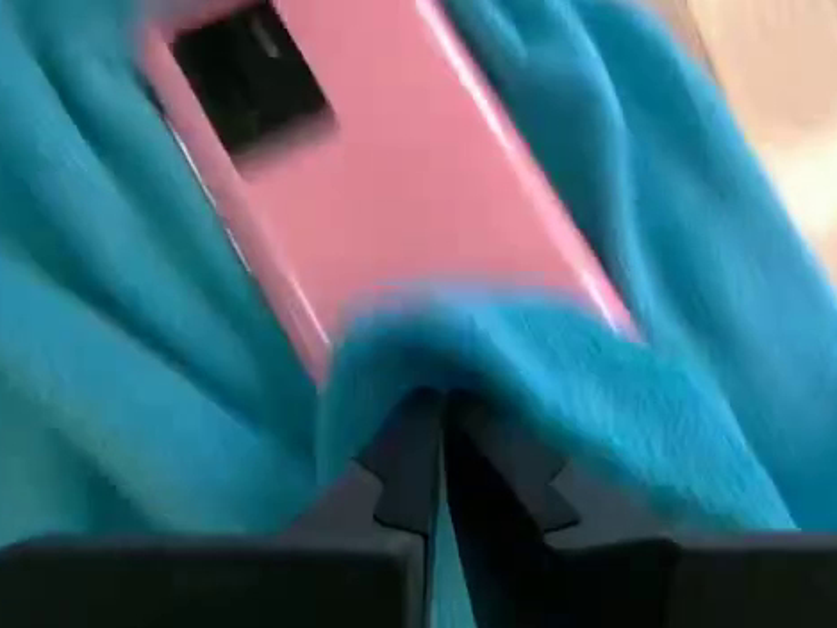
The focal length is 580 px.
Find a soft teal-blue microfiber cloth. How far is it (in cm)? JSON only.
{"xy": [74, 393], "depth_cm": 12.4}
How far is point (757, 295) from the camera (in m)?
0.14
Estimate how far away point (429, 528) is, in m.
0.06
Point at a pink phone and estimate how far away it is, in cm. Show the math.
Position in the image: (375, 181)
Edges: (248, 264), (503, 113)
Size in the image = sqrt((503 - 248)**2 + (264 - 113)**2) = 296 px
Real size ~ 7.1 cm
Distance from the camera = focal length * real size / size in the image = 580 * 7.1 / 296 = 13.9 cm
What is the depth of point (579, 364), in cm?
11.2
